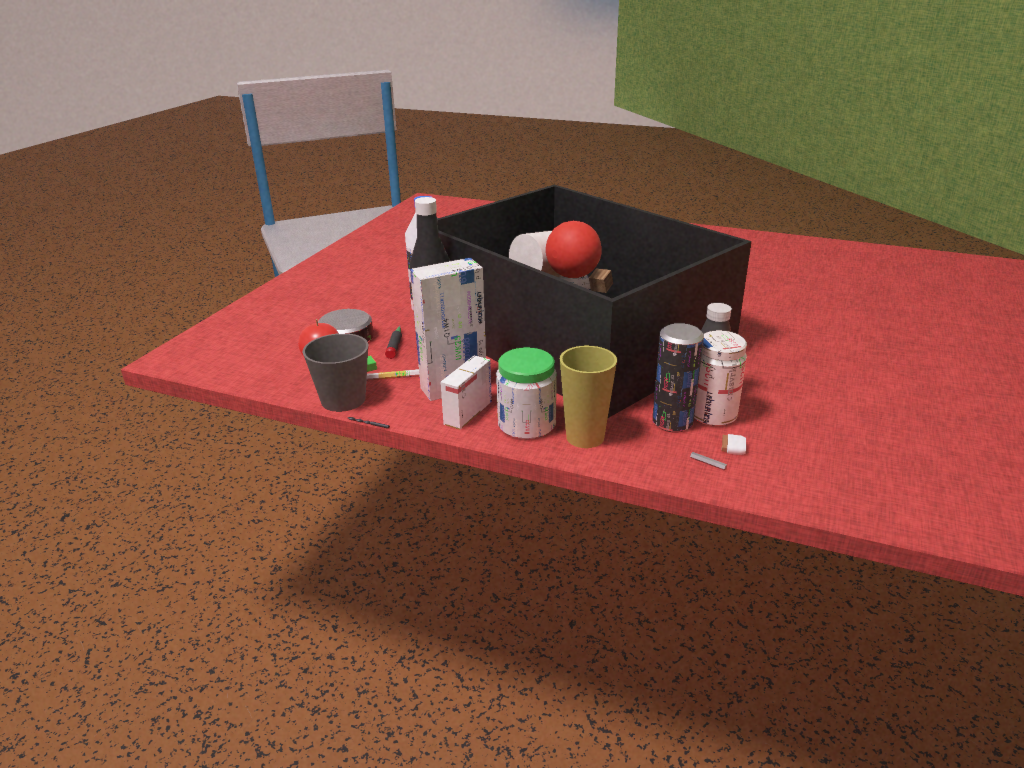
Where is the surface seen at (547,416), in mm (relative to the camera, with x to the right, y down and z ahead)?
(45, 41, 988)

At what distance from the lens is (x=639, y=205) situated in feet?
12.592

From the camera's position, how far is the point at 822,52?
3.955 meters

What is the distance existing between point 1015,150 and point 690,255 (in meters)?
2.717

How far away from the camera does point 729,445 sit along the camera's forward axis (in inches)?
37.89

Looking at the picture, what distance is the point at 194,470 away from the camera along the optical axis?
2.019 metres

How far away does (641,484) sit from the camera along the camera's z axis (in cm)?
91.7

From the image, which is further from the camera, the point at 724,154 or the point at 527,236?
the point at 724,154

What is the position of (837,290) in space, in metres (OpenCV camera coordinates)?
(0.575, -0.165, 1.384)

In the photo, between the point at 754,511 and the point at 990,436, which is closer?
the point at 754,511

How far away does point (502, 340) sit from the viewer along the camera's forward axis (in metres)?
1.149

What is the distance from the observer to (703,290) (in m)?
1.084

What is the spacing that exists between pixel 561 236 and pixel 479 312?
17.9 cm

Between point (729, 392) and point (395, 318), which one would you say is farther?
point (395, 318)

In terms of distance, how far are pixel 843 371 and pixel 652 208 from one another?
2.792 meters

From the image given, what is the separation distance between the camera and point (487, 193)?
4046 millimetres

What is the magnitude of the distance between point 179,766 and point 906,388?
50.84 inches
